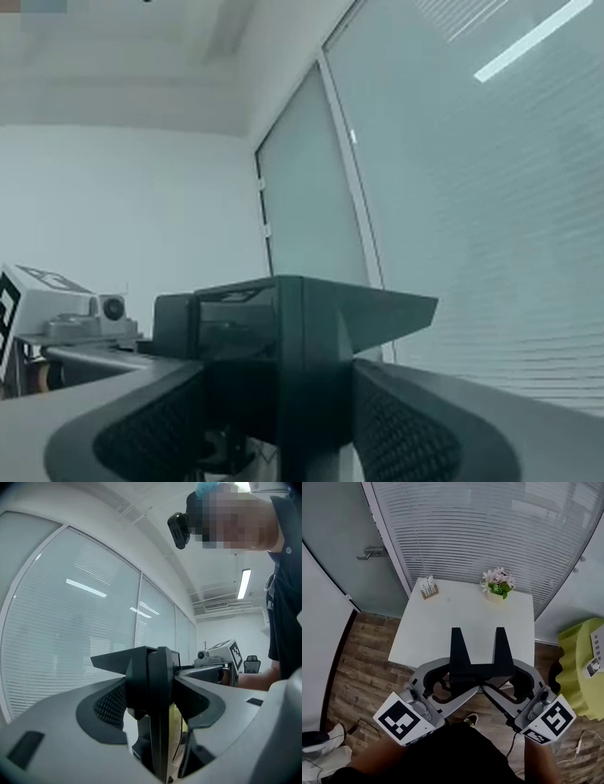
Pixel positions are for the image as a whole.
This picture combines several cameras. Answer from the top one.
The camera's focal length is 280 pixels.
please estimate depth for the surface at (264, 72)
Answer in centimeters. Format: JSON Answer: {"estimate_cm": 171.4}
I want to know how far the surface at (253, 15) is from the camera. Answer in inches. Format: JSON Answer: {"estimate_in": 72.5}
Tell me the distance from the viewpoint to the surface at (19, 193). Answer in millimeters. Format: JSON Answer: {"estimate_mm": 1260}
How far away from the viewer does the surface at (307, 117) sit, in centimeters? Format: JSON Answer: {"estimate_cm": 131.5}
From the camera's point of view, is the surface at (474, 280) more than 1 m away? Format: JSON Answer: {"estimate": false}
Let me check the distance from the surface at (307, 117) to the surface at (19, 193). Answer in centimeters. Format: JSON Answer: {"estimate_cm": 184.2}
